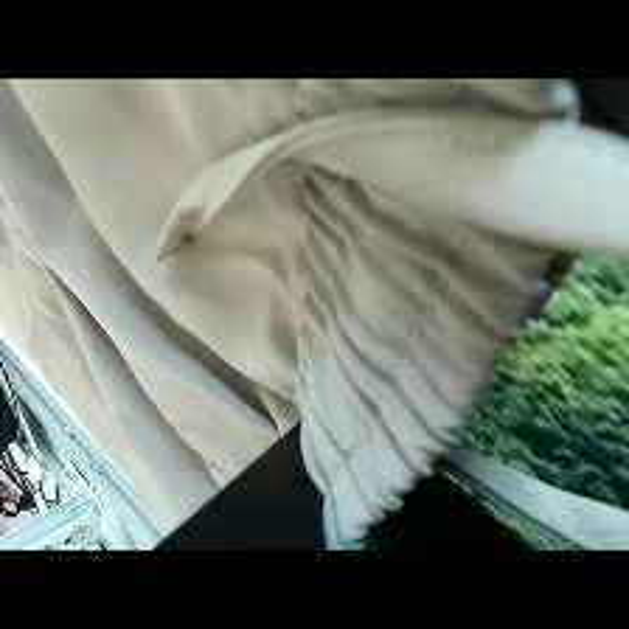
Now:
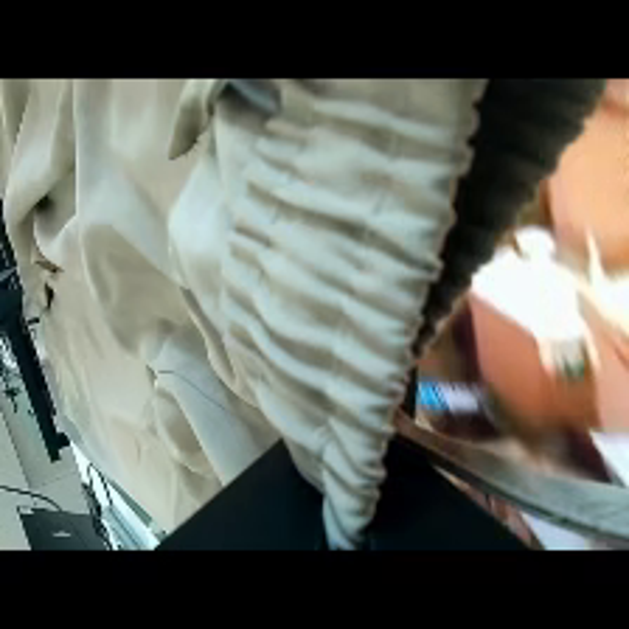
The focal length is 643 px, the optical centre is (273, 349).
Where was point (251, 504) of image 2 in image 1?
on the gripper
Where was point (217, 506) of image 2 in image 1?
on the gripper
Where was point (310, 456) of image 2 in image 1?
moved
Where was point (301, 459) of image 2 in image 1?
moved
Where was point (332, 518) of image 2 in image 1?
moved
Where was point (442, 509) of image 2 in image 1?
on the gripper
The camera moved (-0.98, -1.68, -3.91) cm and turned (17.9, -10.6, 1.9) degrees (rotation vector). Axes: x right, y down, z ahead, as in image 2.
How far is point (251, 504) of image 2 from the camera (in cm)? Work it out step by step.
In image 1: it moves with the camera, so can't triangulate
Depth by eye ≈ 11.2 cm
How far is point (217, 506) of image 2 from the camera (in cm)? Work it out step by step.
In image 1: it moves with the camera, so can't triangulate
Depth by eye ≈ 11.0 cm
